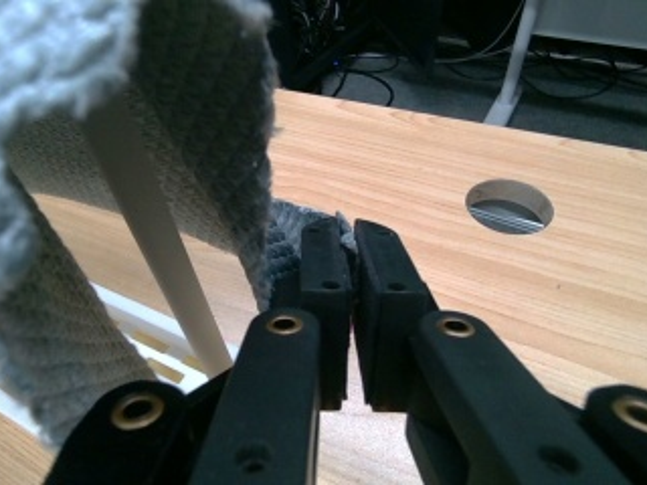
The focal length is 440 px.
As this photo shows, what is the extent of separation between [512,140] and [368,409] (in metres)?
0.22

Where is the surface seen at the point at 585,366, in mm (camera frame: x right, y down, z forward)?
(115, 55, 195)

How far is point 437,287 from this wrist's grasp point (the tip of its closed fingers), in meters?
0.13

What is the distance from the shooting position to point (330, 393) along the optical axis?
0.08 m

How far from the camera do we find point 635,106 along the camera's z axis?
1427 millimetres

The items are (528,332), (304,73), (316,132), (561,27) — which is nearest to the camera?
(528,332)

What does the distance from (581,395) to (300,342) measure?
0.17 m

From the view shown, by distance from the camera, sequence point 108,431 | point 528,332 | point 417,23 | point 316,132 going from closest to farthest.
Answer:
point 108,431, point 528,332, point 316,132, point 417,23

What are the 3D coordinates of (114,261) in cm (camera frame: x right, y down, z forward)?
(-12.5, 1.1, 25.7)

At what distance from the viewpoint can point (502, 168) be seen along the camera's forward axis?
0.959 ft

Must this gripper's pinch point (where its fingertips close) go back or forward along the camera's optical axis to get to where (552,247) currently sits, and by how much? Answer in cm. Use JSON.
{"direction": "forward", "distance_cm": 13.1}

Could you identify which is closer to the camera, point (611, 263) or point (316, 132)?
point (611, 263)

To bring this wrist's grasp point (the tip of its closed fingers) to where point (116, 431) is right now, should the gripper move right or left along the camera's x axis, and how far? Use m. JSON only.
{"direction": "left", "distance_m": 0.030}

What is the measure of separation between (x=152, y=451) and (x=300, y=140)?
0.984 feet

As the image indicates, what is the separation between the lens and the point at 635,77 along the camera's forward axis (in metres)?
1.54

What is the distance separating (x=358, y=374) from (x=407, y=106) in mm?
1452

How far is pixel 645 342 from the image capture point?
202mm

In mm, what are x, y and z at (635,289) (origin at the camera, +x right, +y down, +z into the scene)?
(154, 24, 221)

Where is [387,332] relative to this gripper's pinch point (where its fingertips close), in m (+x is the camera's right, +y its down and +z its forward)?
(0.006, 0.009, -0.036)

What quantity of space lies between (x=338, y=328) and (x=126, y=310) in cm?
15.9

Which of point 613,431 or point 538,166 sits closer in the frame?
point 613,431

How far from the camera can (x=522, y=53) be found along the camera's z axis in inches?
51.58

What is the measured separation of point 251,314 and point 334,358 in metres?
0.16

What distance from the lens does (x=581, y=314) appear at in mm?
213

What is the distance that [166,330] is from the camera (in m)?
0.20

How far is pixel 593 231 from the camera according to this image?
0.25 m

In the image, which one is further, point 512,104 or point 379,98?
point 379,98
